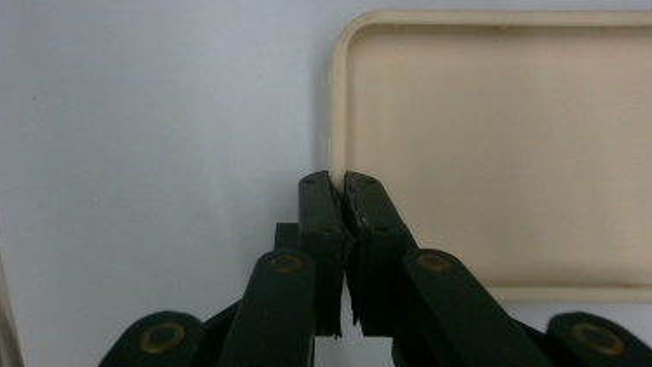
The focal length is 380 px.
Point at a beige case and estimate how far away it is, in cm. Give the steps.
Location: (503, 110)
Edges: (501, 13), (501, 298)
Apparent size = 298 - 13 = 285 px
Actual size ≈ 7.1 cm
Distance from the camera = focal length × actual size / apparent size = 380 × 7.1 / 285 = 9.5 cm
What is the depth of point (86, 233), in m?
0.113
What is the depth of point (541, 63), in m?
0.111
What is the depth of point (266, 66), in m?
0.113
